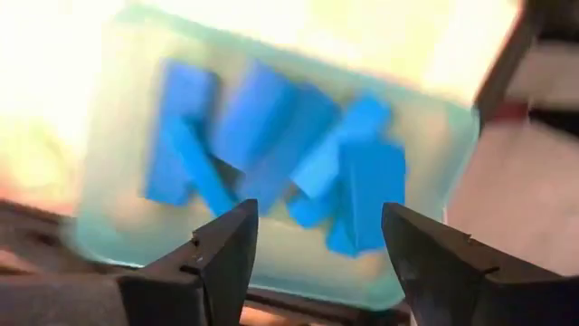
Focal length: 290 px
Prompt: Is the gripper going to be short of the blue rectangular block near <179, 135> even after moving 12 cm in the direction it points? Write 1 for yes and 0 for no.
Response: 0

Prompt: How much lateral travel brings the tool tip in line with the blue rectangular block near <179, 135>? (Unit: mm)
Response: 78 mm left.

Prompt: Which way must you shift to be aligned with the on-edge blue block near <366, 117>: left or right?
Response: Right.

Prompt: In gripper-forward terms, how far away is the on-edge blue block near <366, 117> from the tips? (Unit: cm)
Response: 9.7 cm.

